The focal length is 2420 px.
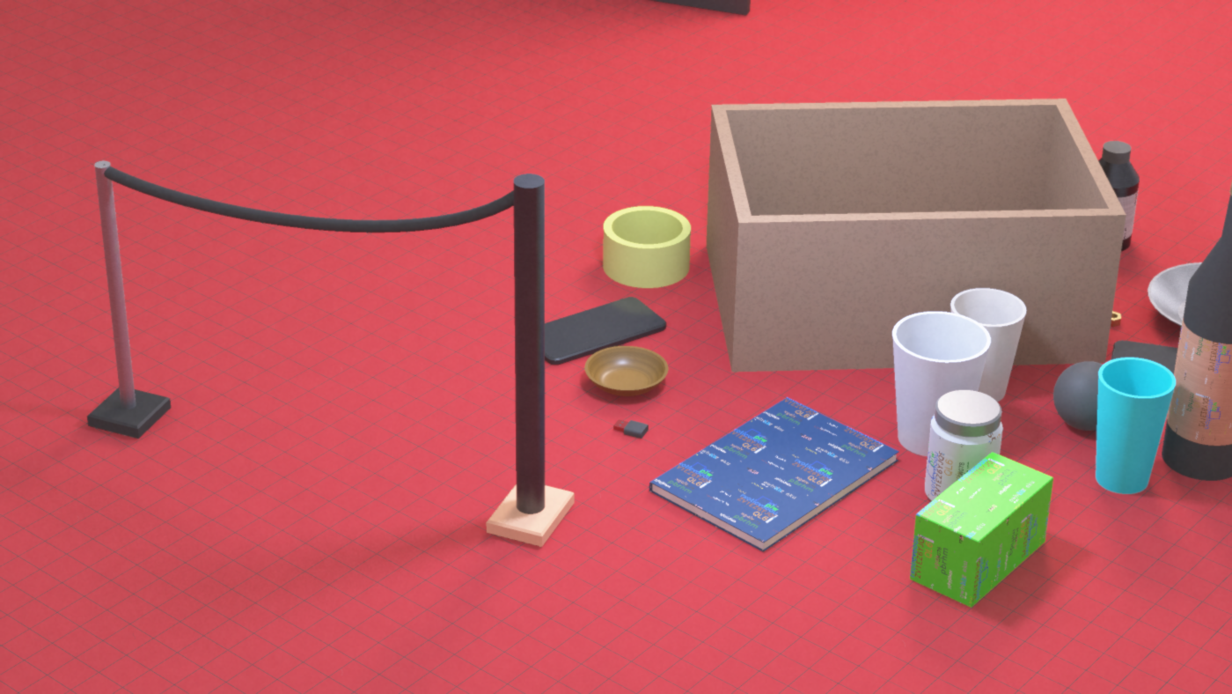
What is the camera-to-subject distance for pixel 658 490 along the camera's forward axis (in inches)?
88.15

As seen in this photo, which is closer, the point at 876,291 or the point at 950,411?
the point at 950,411

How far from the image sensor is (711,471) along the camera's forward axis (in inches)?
88.78

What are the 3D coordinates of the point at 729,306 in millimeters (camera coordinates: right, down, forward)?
(114, -40, 2428)

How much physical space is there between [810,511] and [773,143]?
51.7 cm

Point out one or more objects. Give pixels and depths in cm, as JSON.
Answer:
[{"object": "ball", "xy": [1078, 395], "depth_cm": 230.5}]

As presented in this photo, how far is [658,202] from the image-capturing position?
2730mm

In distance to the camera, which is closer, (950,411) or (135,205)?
(950,411)

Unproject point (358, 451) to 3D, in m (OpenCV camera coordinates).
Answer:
(-0.244, 0.099, 2.295)

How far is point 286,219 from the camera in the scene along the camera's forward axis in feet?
7.01

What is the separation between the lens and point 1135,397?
218.5 centimetres

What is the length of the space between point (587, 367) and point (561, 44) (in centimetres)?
80.9

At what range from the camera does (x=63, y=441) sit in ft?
7.55

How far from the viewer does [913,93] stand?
298.0cm

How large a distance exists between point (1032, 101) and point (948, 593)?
2.233ft

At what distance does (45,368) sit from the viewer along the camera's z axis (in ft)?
7.92

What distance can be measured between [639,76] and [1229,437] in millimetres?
1026

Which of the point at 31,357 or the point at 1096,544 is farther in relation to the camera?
the point at 31,357
